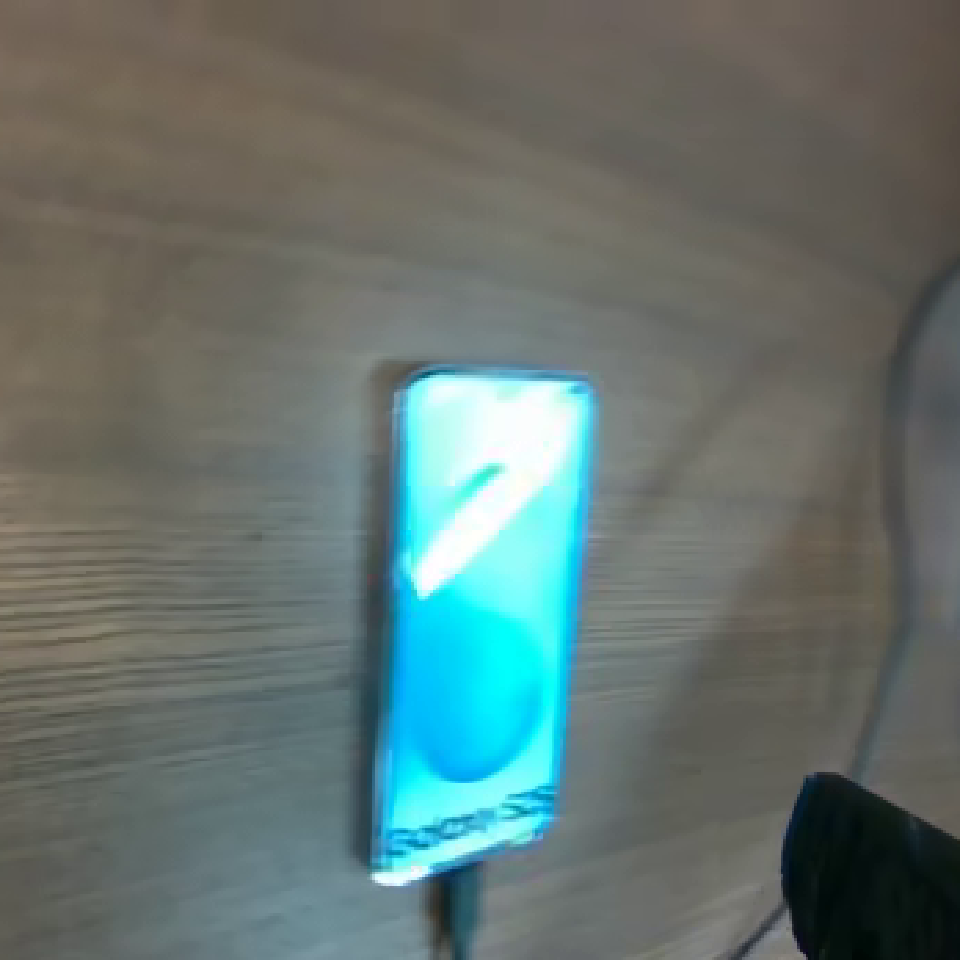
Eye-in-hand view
Seen from the camera, the phone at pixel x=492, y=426 lies at a depth of 10 inches.
